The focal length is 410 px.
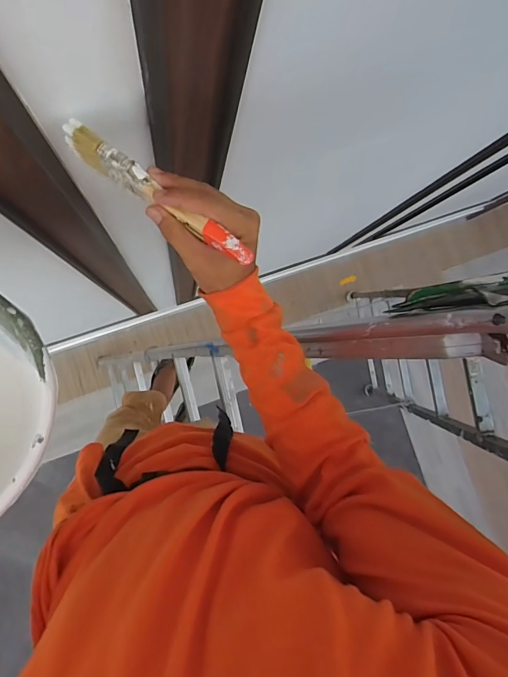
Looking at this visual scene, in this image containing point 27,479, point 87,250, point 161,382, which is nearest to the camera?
point 27,479

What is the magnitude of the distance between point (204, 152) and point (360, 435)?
409mm

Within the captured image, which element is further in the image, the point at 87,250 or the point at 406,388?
the point at 406,388

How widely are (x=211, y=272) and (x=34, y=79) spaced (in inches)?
8.16

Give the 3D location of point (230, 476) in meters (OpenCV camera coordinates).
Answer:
(-0.025, 0.142, 0.426)

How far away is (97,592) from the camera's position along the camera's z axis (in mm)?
288

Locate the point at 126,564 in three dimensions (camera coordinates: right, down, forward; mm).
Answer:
(-96, 169, 308)

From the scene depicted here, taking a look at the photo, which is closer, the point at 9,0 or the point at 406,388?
the point at 9,0

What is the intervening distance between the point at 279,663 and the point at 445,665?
0.078 metres

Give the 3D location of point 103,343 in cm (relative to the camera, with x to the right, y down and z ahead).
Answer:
(-91.8, 3.0, 243.6)

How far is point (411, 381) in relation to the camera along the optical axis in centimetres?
154.3

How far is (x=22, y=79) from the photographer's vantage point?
0.297 m

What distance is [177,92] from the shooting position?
38.0 cm

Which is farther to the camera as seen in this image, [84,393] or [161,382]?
[84,393]

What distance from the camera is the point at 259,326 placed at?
40.4 cm

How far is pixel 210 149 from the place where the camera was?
53.8cm

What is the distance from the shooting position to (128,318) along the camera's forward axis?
6.493 feet

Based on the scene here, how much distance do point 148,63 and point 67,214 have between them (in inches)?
13.55

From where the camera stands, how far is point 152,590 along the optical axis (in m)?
0.269

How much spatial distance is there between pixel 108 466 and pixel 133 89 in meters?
0.415

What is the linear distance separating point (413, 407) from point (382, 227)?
86.8cm

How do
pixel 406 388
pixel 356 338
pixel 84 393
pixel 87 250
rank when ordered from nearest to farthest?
pixel 356 338
pixel 87 250
pixel 406 388
pixel 84 393

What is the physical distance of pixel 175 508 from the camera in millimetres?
363
